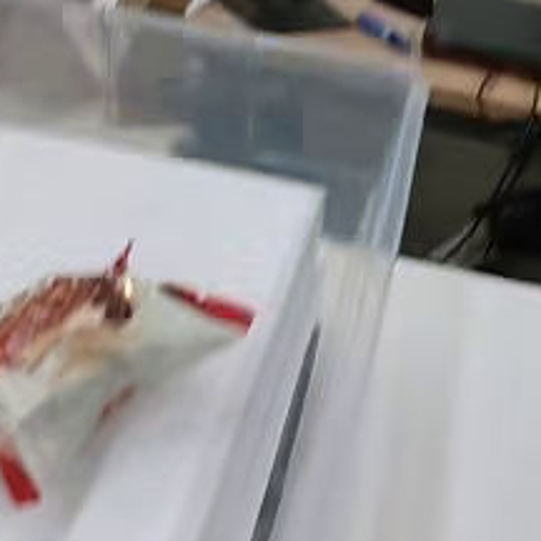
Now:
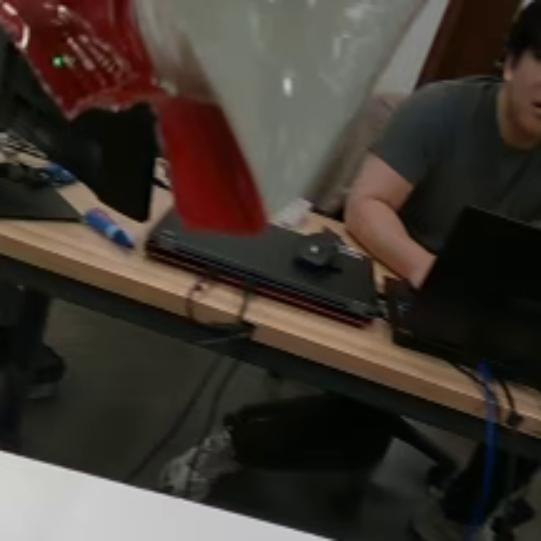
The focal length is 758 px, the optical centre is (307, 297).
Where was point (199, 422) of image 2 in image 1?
[448, 216]
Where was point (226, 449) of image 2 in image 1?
[483, 238]
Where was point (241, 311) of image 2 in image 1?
[534, 105]
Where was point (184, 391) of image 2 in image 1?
[429, 187]
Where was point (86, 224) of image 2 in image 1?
[358, 27]
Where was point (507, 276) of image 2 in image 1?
out of view
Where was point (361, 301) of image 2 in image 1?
out of view
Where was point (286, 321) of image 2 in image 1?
out of view
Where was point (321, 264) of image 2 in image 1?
out of view
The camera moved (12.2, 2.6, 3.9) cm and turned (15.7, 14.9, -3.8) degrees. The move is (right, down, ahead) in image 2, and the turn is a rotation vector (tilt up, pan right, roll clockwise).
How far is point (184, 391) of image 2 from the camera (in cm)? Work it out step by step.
Same point in image 1: (429, 187)
Lens distortion: small
Without the rotation = (429, 187) rotated by (-15.7, -14.9, 3.8) degrees = (229, 399)
Disparity in x = 229 − 184 = 45 px
Pixels from centre = 229 − 307 = -78 px
Depth = (focal length × move right − pixels from centre × move ahead) ÷ disparity = (758 × 12.2 − (-78) × 3.9) ÷ 45 = (9247.6 − (-304.2)) ÷ 45 = 9551.8 ÷ 45 = 212.3 cm
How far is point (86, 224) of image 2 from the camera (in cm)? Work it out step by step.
Same point in image 1: (358, 27)
Lens distortion: small
Without the rotation = (358, 27) rotated by (-15.7, -14.9, 3.8) degrees = (171, 241)
Disparity in x = 171 − 86 = 85 px
Pixels from centre = 171 − 307 = -136 px
Depth = (focal length × move right − pixels from centre × move ahead) ÷ disparity = (758 × 12.2 − (-136) × 3.9) ÷ 85 = (9247.6 − (-530.4)) ÷ 85 = 9778 ÷ 85 = 115.0 cm
